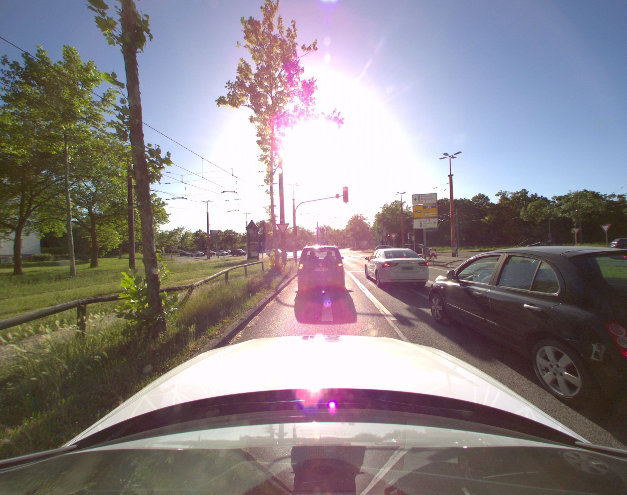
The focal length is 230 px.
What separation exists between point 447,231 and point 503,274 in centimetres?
6914

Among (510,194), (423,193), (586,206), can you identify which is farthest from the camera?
(510,194)

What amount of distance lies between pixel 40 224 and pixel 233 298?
37.8 m

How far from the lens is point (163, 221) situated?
29696 millimetres

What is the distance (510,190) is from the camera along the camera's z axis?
62.0 meters

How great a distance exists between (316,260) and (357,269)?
6.92 meters

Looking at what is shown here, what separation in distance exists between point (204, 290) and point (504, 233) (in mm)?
75486

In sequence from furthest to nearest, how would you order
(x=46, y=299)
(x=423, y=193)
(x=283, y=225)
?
(x=423, y=193) > (x=283, y=225) > (x=46, y=299)

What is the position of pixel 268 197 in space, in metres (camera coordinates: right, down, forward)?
(-2.64, -2.57, 12.61)

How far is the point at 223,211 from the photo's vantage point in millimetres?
22810

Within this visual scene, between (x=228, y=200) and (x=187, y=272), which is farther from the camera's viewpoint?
(x=228, y=200)

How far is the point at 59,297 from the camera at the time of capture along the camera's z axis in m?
7.35

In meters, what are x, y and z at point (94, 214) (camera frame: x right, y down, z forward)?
(-26.86, -3.76, 28.27)

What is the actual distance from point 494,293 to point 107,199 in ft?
115

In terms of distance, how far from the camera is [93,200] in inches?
957

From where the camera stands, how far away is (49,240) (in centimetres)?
5376

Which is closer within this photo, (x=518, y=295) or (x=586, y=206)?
(x=518, y=295)

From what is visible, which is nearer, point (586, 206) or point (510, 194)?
point (586, 206)

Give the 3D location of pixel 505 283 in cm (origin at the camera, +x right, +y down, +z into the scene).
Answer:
(265, 52, 332)

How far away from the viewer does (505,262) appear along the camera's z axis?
10.8ft

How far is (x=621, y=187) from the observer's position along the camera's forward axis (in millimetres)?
31012

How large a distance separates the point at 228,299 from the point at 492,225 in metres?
75.6

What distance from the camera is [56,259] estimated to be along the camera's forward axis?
3816 cm
